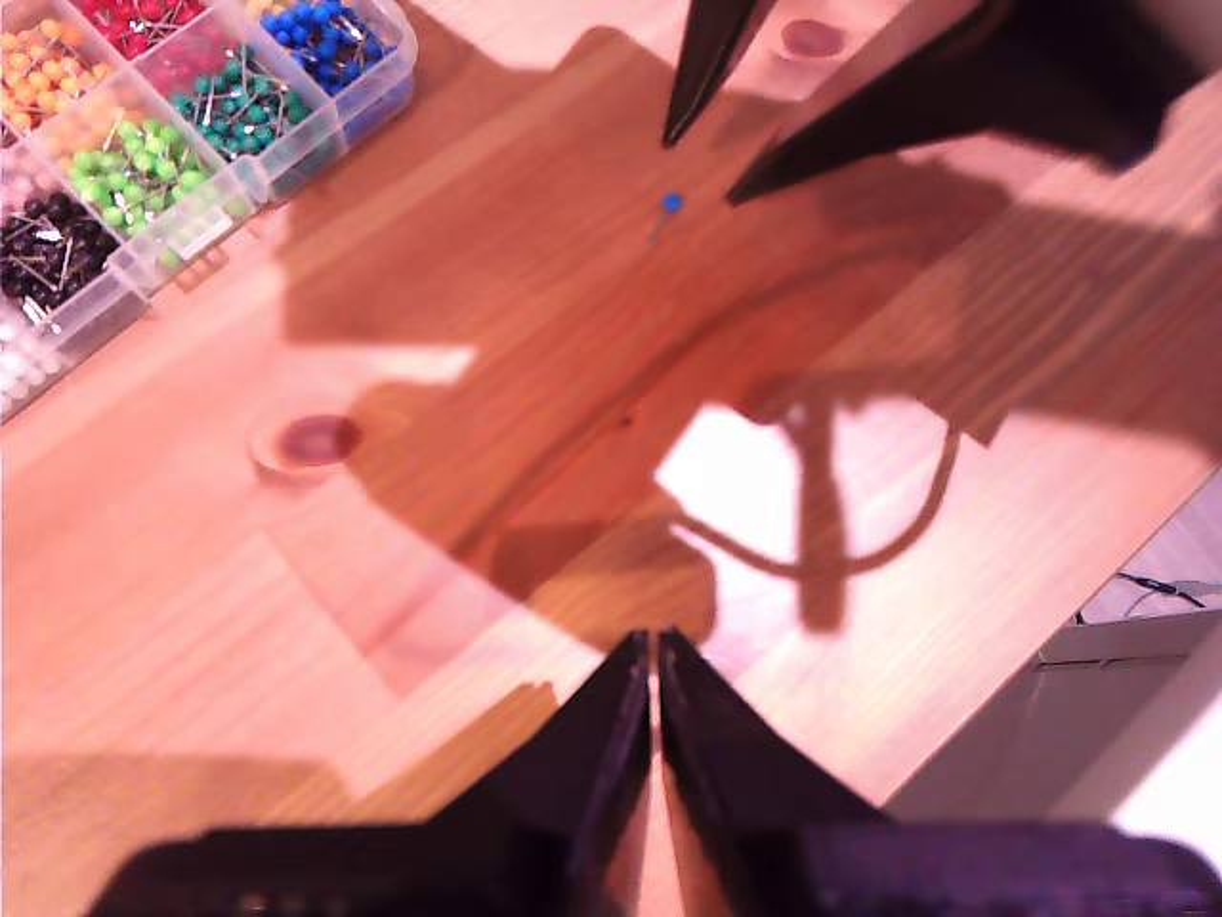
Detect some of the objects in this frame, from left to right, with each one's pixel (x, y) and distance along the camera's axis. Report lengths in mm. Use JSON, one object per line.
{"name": "green push pin", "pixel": [90, 191], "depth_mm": 176}
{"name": "clear plastic compartment box", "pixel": [176, 144], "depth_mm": 183}

